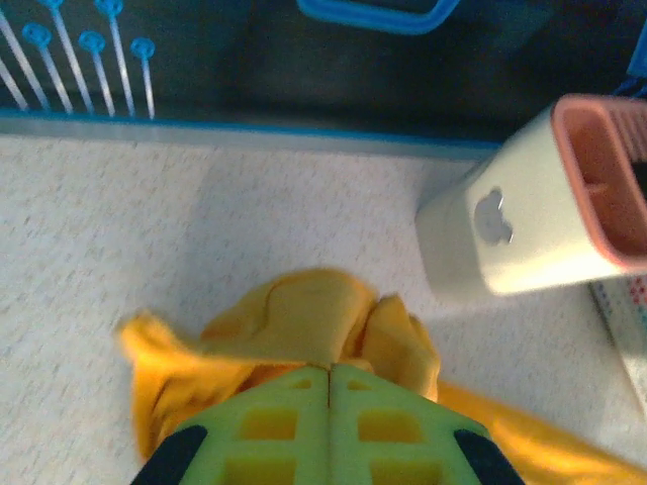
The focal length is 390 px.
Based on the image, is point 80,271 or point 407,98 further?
point 407,98

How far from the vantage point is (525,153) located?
294mm

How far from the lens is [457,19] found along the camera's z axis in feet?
1.09

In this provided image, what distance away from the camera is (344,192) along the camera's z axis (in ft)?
1.43

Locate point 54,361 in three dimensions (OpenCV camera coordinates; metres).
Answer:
(-0.214, 0.095, 0.309)

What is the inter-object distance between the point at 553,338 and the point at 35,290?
0.54 m

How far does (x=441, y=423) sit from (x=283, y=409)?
27mm

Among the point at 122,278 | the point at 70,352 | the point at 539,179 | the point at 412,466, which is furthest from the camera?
the point at 122,278

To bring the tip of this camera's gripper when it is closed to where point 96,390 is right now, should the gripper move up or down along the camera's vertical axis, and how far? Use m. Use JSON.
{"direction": "down", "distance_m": 0.085}

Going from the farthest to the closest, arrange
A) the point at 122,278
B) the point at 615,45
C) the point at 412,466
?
1. the point at 615,45
2. the point at 122,278
3. the point at 412,466

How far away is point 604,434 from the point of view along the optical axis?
1.474 ft

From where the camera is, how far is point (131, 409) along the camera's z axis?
0.32 meters

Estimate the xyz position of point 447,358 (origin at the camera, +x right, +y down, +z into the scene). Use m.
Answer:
(0.131, 0.123, 0.416)

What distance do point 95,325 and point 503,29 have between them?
438 millimetres

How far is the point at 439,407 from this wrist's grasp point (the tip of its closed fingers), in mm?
31

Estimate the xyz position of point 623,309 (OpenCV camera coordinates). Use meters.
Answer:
(0.355, 0.080, 0.461)

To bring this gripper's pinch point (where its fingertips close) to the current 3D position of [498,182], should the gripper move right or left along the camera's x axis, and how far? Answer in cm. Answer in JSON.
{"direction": "right", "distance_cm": 14.3}

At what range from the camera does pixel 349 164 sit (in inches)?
17.71

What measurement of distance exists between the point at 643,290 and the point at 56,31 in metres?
0.61

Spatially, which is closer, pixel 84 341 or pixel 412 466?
pixel 412 466

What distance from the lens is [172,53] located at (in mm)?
326

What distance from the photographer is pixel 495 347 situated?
43.9 cm

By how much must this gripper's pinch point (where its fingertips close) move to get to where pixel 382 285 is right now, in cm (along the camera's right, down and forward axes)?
(6.1, 1.2, 32.5)

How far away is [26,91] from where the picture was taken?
0.34 metres

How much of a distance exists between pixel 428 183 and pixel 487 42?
0.538 ft

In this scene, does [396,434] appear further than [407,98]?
No

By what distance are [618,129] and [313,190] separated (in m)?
0.27
